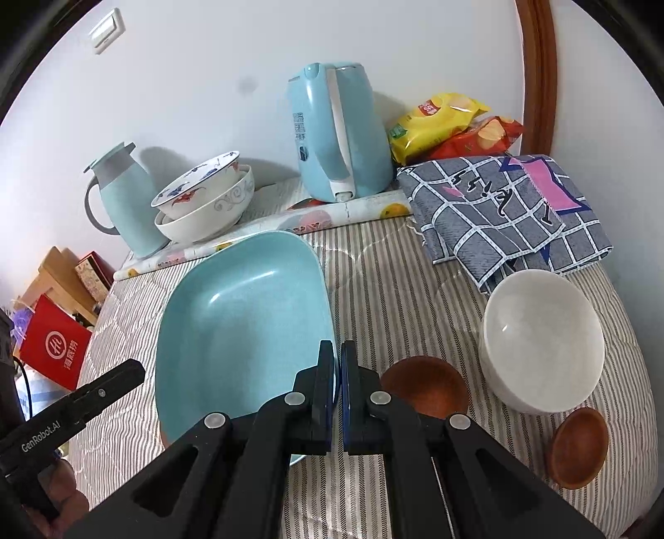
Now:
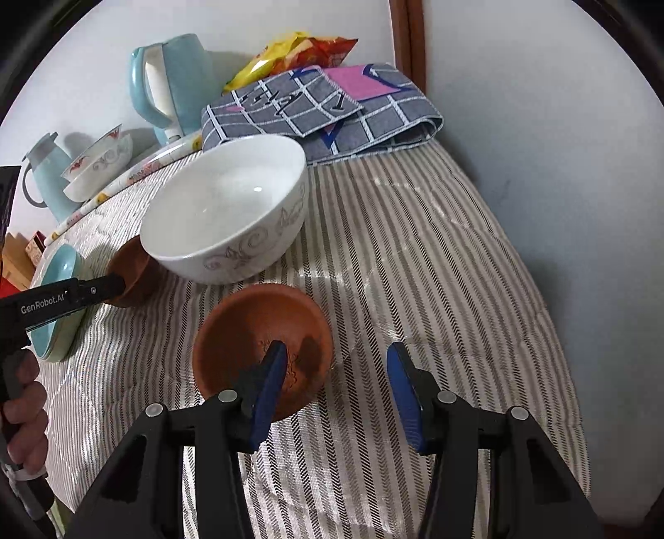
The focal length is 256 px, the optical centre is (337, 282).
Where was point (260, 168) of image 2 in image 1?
[543, 301]
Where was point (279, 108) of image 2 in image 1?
[498, 205]
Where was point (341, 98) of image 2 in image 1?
[547, 209]
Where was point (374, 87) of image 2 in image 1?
[563, 198]
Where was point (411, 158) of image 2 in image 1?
[591, 278]
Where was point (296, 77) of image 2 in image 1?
[504, 170]
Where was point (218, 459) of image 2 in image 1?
on the gripper
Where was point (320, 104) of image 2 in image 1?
[531, 211]
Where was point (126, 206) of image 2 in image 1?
hidden
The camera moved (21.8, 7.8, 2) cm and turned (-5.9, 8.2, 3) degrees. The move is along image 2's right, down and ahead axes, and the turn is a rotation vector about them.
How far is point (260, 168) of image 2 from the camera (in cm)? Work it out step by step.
Same point in image 1: (543, 301)
Lens distortion: too large to triangulate
Estimated depth ≈ 17.9 cm
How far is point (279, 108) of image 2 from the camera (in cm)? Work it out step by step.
Same point in image 1: (498, 205)
Lens distortion: too large to triangulate
Estimated depth ≈ 24.5 cm
